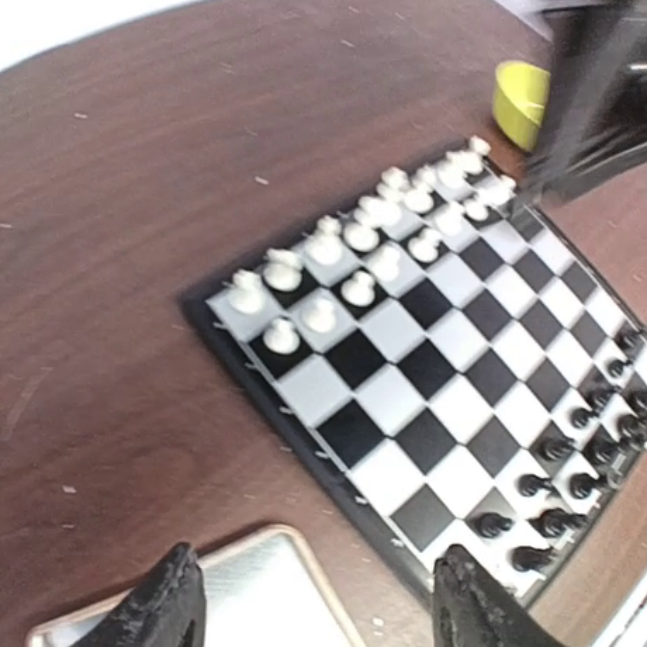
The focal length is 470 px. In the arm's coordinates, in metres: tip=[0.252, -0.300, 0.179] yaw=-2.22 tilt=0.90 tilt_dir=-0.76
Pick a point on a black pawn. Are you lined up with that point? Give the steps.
Black pawn: pixel (529, 559)
Where the gripper would land, going straight down: (276, 553)
Gap right in the image: about 0.143 m
Gap up in the image: about -0.011 m
Image right, in the arm's axes = (cos(yaw), sin(yaw)) = (cos(-2.22), sin(-2.22)) = (-0.605, -0.797)
Image up, in the arm's axes = (-sin(yaw), cos(yaw)) = (0.797, -0.605)
Move = gap right * image right + gap up * image up = 0.143 * (-0.605, -0.797) + (-0.011) * (0.797, -0.605) = (-0.095, -0.107) m
New position = tip + move = (0.252, -0.300) + (-0.095, -0.107) = (0.157, -0.407) m
Length of the move = sqrt((-0.095)^2 + (-0.107)^2) = 0.143 m
Lined up (within 0.02 m)? 0.143 >= 0.02, so no
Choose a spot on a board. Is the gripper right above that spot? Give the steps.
Board: pixel (438, 394)
Where the gripper would land, going straight down: (276, 553)
Gap right in the image: about 0.094 m
Gap up in the image: about 0.093 m
Image right, in the arm's axes = (cos(yaw), sin(yaw)) = (cos(-2.22), sin(-2.22)) = (-0.605, -0.797)
Image up, in the arm's axes = (-sin(yaw), cos(yaw)) = (0.797, -0.605)
Move = gap right * image right + gap up * image up = 0.094 * (-0.605, -0.797) + 0.093 * (0.797, -0.605) = (0.017, -0.131) m
New position = tip + move = (0.252, -0.300) + (0.017, -0.131) = (0.269, -0.431) m
Length of the move = sqrt(0.017^2 + (-0.131)^2) = 0.132 m
Lined up (within 0.02 m)? 0.132 >= 0.02, so no
